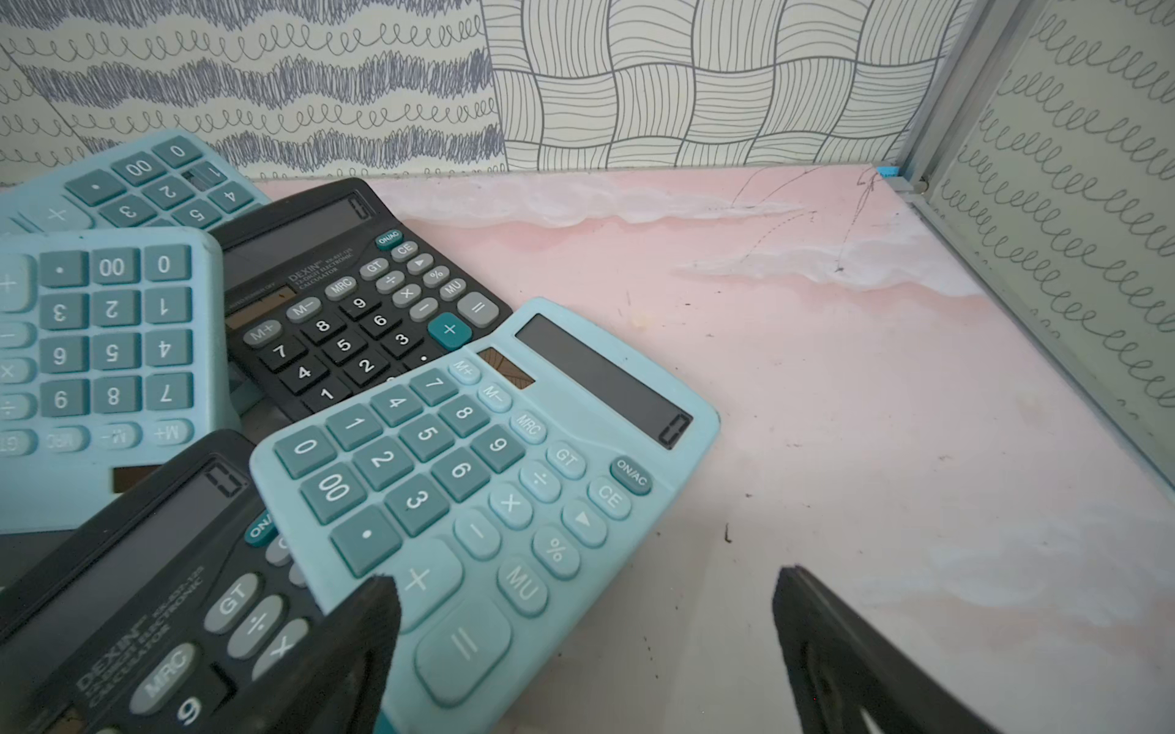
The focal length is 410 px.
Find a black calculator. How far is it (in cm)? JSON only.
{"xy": [349, 304], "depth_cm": 22.5}
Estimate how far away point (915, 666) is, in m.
0.065
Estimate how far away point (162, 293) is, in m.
0.174
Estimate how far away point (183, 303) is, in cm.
17.5
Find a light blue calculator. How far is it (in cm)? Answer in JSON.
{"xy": [491, 478], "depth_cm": 15.3}
